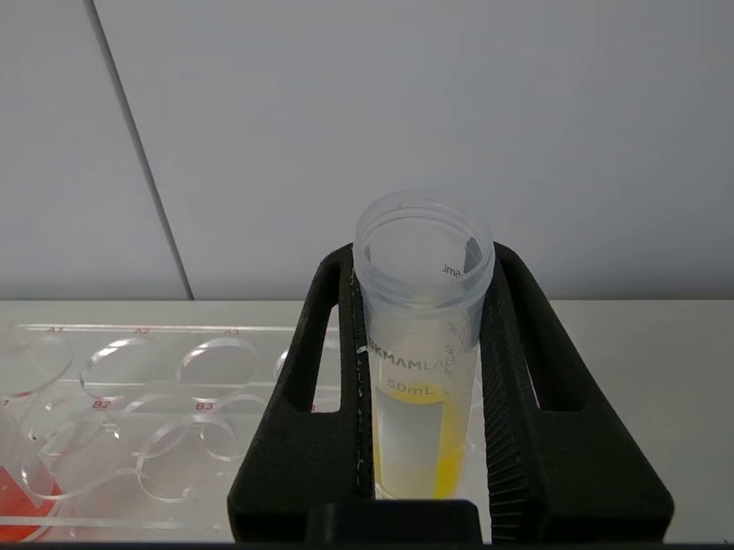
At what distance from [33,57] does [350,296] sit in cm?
21.6

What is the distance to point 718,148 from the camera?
0.268 metres

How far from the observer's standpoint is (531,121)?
0.261 metres

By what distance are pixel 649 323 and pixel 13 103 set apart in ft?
1.235

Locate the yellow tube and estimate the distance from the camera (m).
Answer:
(422, 343), 0.152 m

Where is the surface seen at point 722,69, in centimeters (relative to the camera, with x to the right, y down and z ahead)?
(17.7, -10.2, 24.3)

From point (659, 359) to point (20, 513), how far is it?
1.001 feet

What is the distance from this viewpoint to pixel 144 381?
262 mm

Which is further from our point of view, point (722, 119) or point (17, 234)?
point (17, 234)

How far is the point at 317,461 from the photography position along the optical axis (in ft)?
0.331

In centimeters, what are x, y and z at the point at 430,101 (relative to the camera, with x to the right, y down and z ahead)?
(3.3, -8.9, 25.6)

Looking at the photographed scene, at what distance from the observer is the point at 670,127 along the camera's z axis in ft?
0.858

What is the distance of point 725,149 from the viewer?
0.268 m

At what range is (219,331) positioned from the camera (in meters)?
0.303

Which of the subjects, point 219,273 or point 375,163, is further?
point 219,273

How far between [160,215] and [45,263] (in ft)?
0.306

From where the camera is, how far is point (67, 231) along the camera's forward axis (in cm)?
31.1

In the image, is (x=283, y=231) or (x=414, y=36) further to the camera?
(x=283, y=231)
